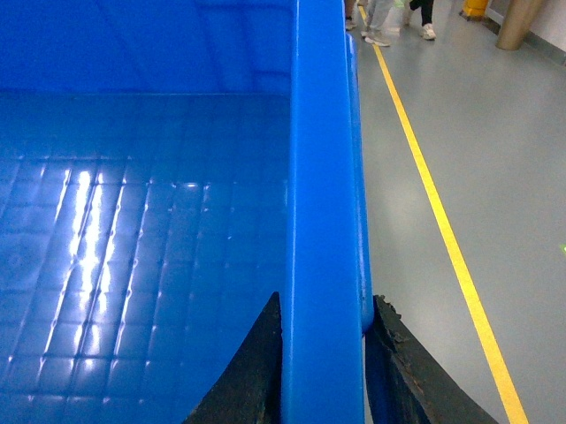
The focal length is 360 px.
**Question:** How far away from the viewer does the surface at (305, 263) sit? I need it in m. Answer in a sentence.
**Answer:** Along the camera's viewing axis, the surface at (305, 263) is 0.077 meters out.

**Question:** The surface at (84, 215) vs the surface at (445, 282): is the first one nearer the camera?
**Answer:** yes

**Question:** By how much does the camera's distance to the surface at (448, 317) exceed its distance to the surface at (120, 246)? I need it in m. Answer in a sentence.
**Answer:** The surface at (448, 317) is more remote from the camera than the surface at (120, 246) by 0.992 meters.

**Question:** Which is further off, the surface at (34, 321) or the surface at (451, 273)? Answer in a sentence.
**Answer:** Measured from the camera, the farther of the surface at (34, 321) and the surface at (451, 273) is the surface at (451, 273).

**Question:** What's the length of the vector from the surface at (34, 321) to the surface at (448, 317)? I need it in m. Answer in a sentence.
**Answer:** The straight-line distance between the surface at (34, 321) and the surface at (448, 317) is 1.270 meters.

